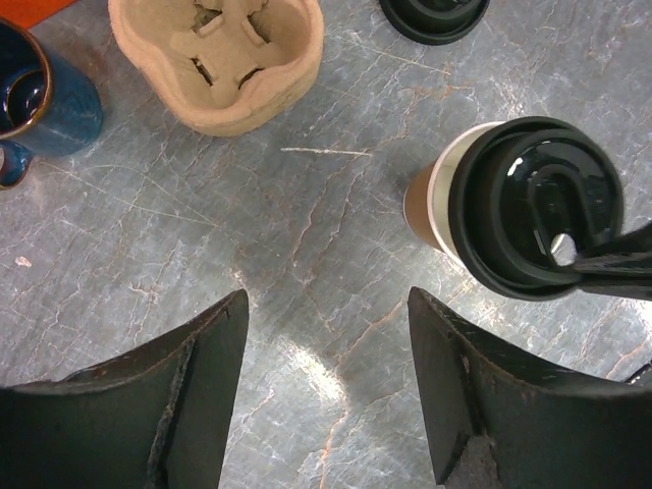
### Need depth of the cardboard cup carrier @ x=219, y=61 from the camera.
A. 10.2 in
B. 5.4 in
A

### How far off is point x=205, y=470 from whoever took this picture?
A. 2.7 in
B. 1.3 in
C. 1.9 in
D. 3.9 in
D

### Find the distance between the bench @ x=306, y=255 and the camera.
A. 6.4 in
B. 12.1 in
B

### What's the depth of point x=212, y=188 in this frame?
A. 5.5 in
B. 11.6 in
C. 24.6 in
B

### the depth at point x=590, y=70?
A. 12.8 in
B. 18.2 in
A

